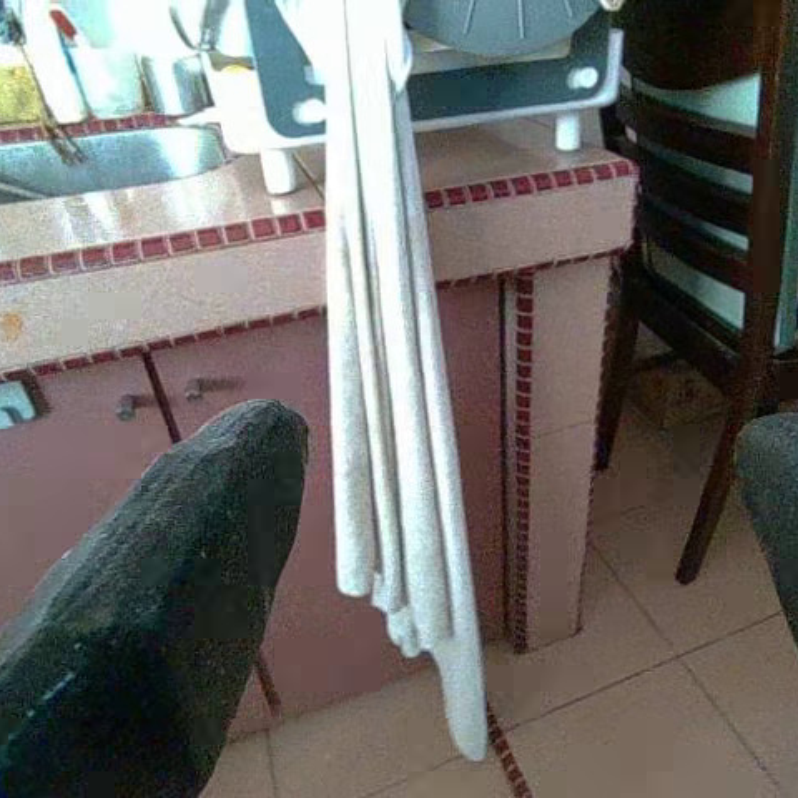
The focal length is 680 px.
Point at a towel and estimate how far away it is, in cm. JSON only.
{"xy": [403, 557], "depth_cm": 68.7}
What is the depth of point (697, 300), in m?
0.917
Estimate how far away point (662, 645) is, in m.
1.003
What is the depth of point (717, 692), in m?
0.940
